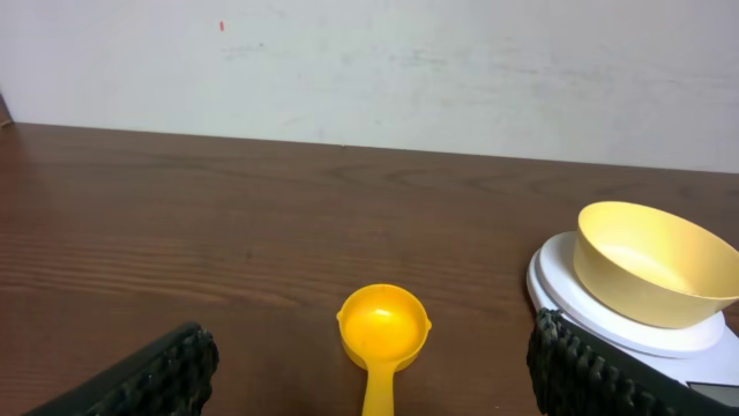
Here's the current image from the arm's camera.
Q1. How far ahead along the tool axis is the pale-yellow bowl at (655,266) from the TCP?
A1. approximately 0.203 meters

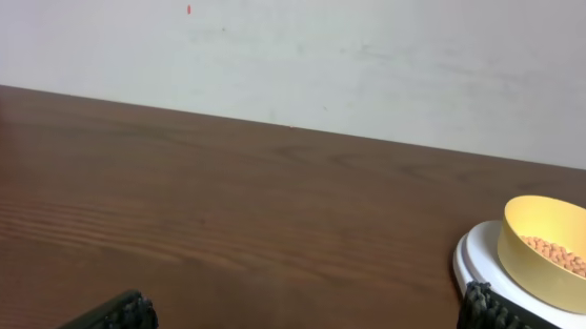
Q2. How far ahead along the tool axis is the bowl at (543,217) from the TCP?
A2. approximately 0.224 meters

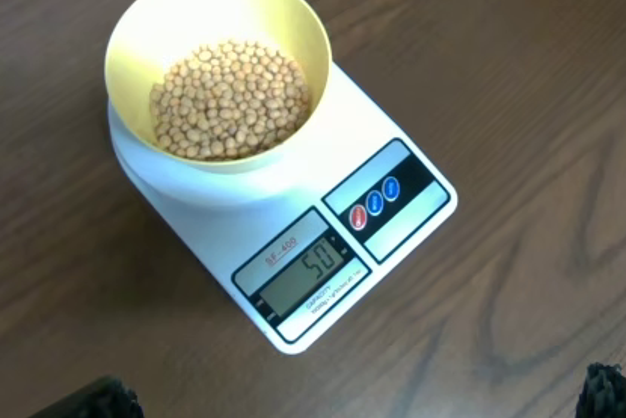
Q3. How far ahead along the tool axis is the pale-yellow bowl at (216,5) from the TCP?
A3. approximately 0.249 meters

